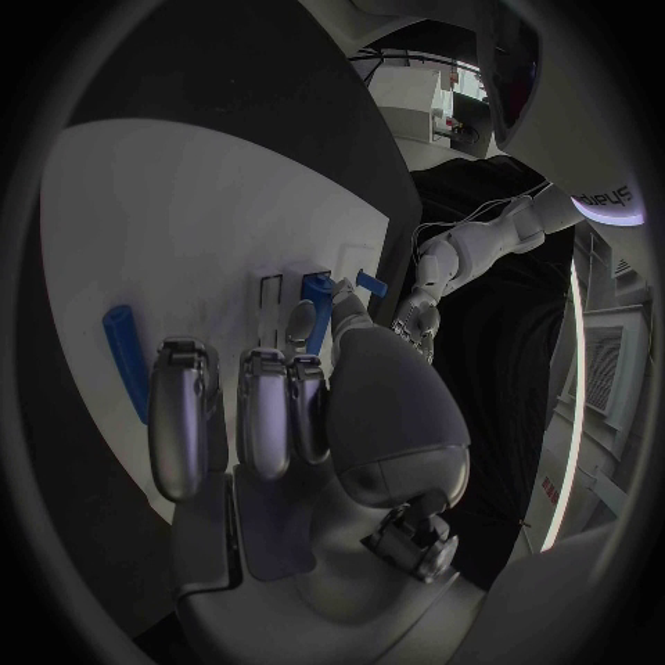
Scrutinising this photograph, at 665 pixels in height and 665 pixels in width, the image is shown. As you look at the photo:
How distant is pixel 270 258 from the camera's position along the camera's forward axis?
123 mm

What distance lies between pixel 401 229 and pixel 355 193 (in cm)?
26.6

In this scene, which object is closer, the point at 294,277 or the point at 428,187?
the point at 294,277

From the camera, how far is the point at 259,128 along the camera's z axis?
0.077 meters

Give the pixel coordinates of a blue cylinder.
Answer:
[122,353]

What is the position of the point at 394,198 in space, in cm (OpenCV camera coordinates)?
(12.0, -19.0, 29.0)

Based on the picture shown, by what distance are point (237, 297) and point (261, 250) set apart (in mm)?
29

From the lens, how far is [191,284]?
8.2 cm

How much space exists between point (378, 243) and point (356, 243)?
90 millimetres

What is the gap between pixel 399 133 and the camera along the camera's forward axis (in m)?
1.122

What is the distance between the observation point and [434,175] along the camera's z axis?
3.350 feet

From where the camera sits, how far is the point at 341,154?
5.54 inches

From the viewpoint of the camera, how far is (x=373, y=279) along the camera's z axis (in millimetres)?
241

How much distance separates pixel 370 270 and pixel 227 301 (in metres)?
0.243

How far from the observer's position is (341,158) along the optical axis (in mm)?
143

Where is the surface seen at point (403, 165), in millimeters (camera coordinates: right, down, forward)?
(142, -246, 278)

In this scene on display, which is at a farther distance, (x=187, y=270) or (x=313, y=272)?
(x=313, y=272)

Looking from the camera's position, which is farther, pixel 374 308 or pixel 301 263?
pixel 374 308
